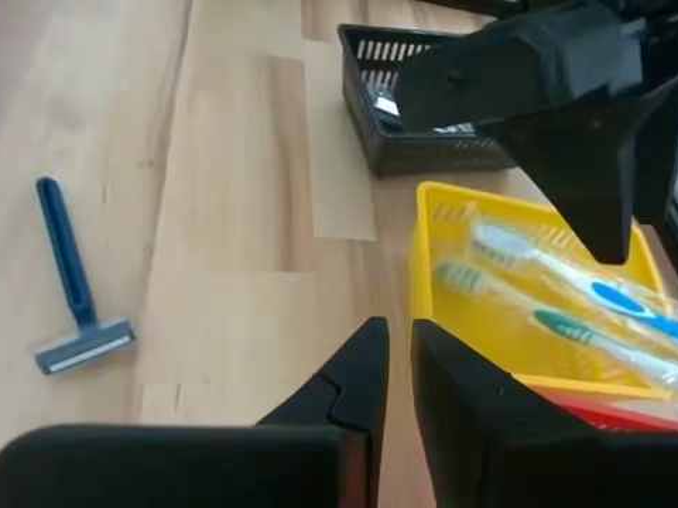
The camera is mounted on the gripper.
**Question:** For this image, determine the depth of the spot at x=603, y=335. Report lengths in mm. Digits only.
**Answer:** 239

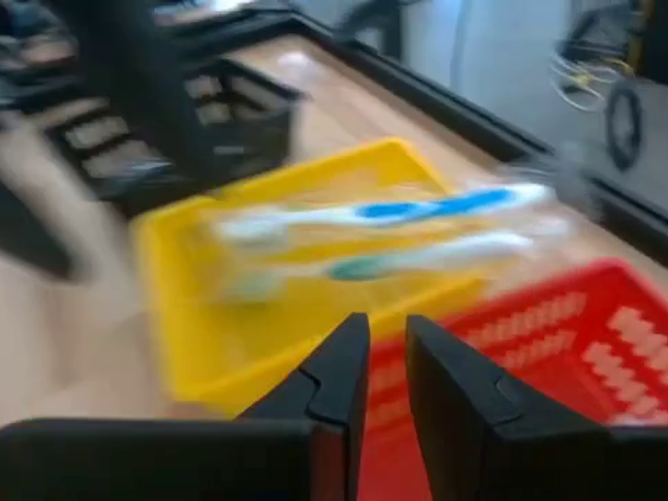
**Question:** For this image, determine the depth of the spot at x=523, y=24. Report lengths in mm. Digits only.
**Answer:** 2577

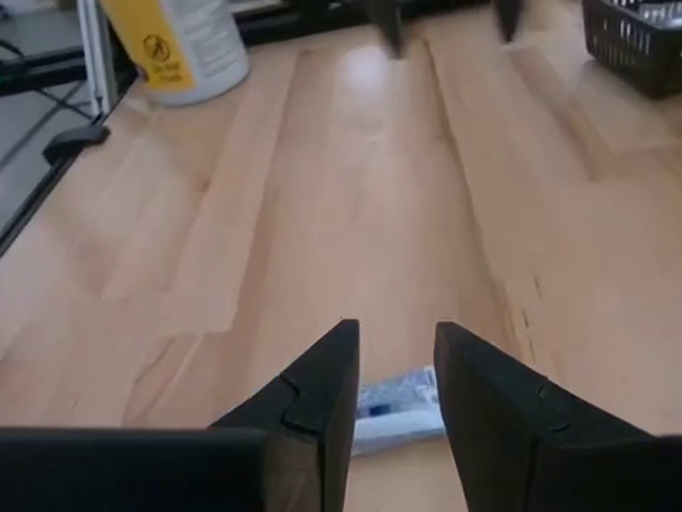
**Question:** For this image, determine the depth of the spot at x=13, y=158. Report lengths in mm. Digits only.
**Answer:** 459

